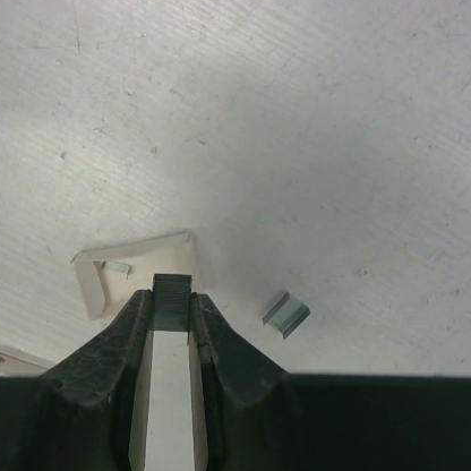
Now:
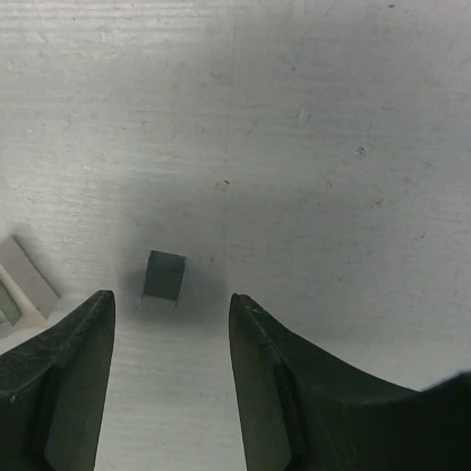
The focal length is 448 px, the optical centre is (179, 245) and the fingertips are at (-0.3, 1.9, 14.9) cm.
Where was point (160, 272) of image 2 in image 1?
[283, 309]
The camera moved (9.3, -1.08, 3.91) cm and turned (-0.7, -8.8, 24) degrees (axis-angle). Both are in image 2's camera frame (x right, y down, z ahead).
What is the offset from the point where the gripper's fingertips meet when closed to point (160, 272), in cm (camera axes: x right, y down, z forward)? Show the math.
Same point in image 1: (283, 309)
Lens distortion: small
Without the rotation = (283, 309) rotated by (0.7, 8.8, -24) degrees = (374, 242)
Disparity in x = 374 - 160 = 214 px
Pixels from centre = 374 - 179 = 195 px
Depth = (focal length · move right - pixels from centre · move ahead) / disparity = (448 · 9.3 - 195 · 3.91) / 214 = (4166.4 - 762.45) / 214 = 3403.95 / 214 = 15.9 cm
Right of the camera = (x - centre x) · depth / focal length = (160 - 179) · 15.9 / 448 = -0.7 cm
Down from the camera = (y - centre y) · depth / focal length = (272 - 245) · 15.9 / 448 = 1.0 cm
Offset = (right, down, depth) - fingertips = (-0.7, 1.0, 15.9) - (-0.3, 1.9, 14.9) = (-0.4, -0.9, 1.0) cm
Between the fingers? maybe
